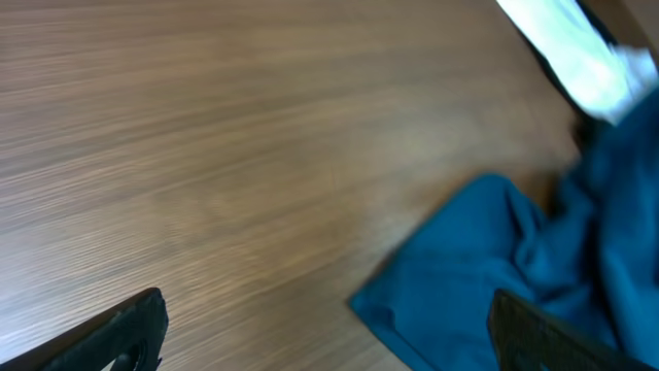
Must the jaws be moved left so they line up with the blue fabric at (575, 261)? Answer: nope
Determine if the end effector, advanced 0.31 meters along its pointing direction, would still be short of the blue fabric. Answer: nope
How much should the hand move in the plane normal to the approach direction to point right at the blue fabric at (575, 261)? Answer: right 0.270 meters and down 0.162 meters
